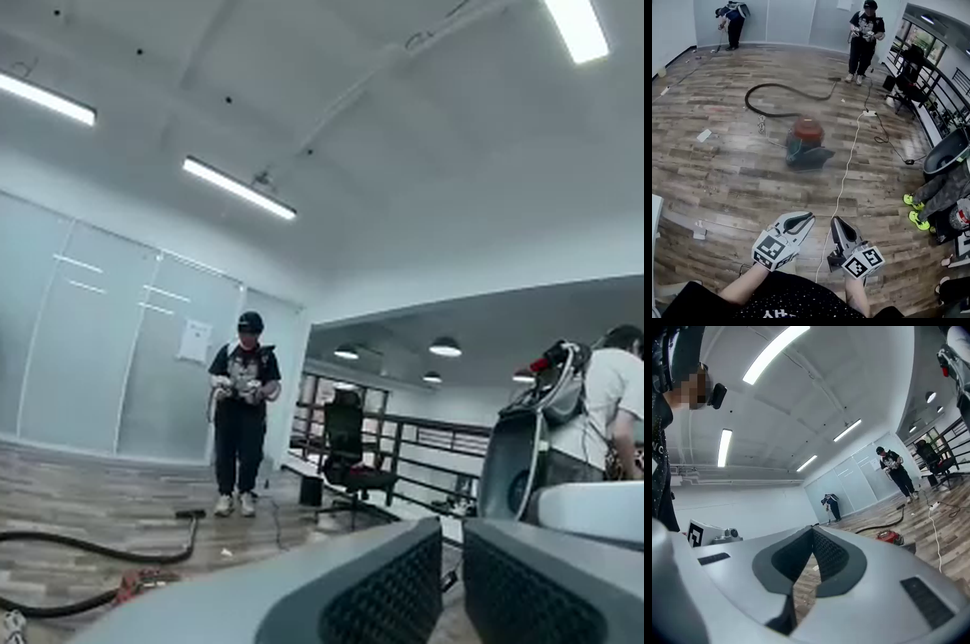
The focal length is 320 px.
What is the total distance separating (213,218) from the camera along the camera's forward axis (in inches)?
180.64

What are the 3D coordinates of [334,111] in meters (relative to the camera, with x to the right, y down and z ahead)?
(-0.012, -2.103, 3.091)

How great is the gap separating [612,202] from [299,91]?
10.312ft

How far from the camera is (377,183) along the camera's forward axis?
4.05 metres

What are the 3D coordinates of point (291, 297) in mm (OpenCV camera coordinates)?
(-463, -364, 5046)

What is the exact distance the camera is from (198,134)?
12.908 ft

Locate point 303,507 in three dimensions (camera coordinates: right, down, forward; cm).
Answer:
(-27.2, 176.0, 295.6)

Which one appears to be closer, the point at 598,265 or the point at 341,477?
the point at 598,265

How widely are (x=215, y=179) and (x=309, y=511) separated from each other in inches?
130.31

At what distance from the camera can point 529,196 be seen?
2481 millimetres

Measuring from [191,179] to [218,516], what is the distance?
3982 mm

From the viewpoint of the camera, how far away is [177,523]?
2222 mm

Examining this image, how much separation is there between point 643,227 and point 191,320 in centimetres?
481.3

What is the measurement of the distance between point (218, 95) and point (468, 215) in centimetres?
302.0

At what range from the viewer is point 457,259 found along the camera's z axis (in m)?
2.99

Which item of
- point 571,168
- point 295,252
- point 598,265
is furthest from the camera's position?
point 295,252

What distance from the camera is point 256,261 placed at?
4837 mm

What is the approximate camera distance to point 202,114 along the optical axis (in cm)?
367.3

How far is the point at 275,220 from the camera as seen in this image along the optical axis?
4.94 metres

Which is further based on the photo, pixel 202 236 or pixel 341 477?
pixel 202 236

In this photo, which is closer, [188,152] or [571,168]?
[571,168]

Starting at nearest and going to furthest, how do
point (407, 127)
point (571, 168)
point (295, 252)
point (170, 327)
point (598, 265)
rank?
point (598, 265) → point (571, 168) → point (407, 127) → point (170, 327) → point (295, 252)

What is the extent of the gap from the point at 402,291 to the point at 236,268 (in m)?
2.36
